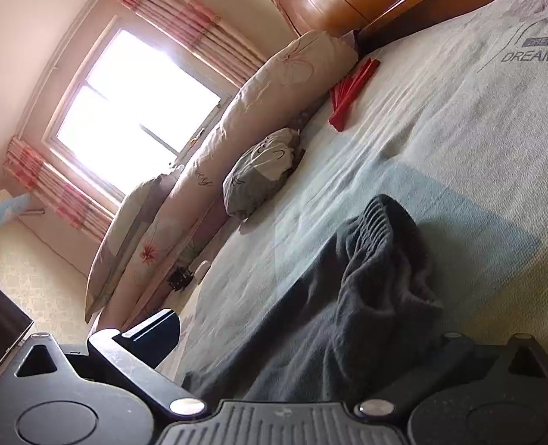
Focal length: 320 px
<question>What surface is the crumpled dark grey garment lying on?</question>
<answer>A bed</answer>
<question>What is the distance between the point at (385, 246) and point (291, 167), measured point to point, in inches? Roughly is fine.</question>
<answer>approximately 21 inches</answer>
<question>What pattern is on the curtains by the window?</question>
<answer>A checked or plaid pattern</answer>
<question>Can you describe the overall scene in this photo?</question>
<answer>The tilted view shows a bed with a crumpled dark grey garment lying close to the camera. Further back are a red item, a bunched-up greyish item and some pale bedding, with a bright window and curtains beyond. Black gripper parts are visible along the bottom edge.</answer>
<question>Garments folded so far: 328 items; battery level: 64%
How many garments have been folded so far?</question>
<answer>328 items</answer>
